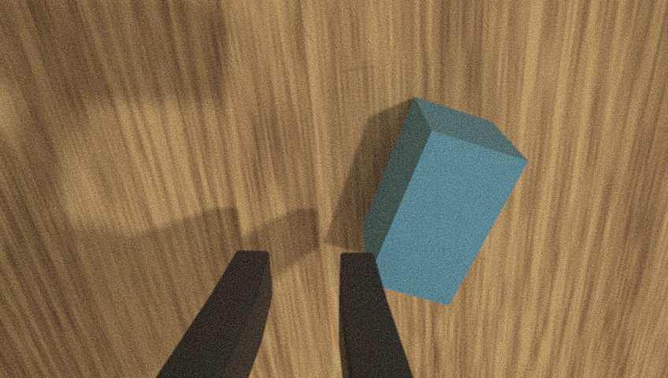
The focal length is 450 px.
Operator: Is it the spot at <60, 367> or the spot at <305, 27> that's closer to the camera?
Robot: The spot at <305, 27> is closer to the camera.
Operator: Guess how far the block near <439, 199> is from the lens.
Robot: Approximately 108 mm.
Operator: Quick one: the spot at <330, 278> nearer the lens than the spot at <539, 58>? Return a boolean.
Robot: false
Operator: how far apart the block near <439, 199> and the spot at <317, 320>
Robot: Close to 79 mm.
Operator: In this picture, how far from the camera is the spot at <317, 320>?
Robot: Roughly 165 mm.
